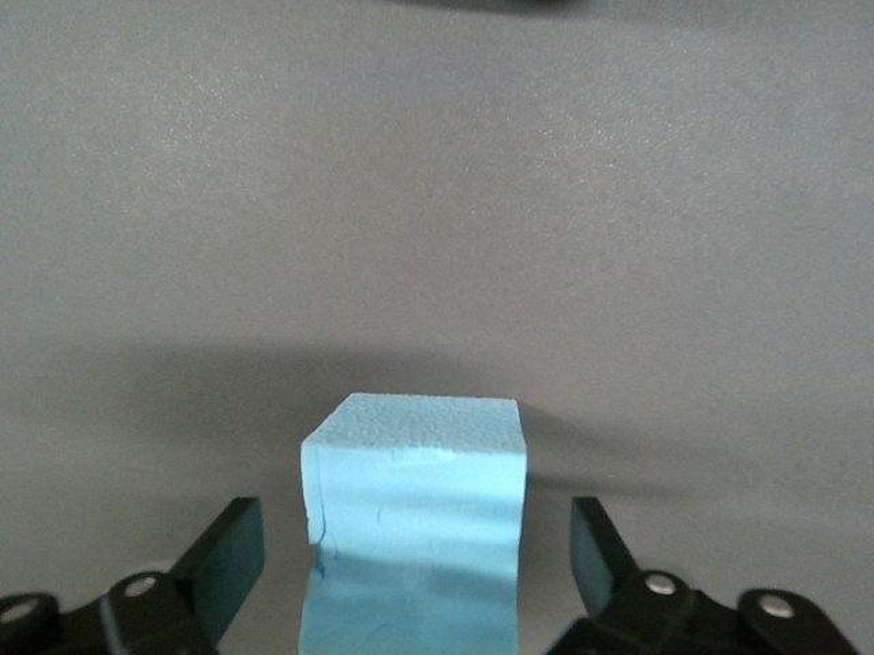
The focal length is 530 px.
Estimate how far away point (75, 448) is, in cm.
19.9
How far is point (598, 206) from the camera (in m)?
0.181
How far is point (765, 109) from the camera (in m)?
0.175
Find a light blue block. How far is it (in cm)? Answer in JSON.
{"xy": [414, 478], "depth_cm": 12.5}
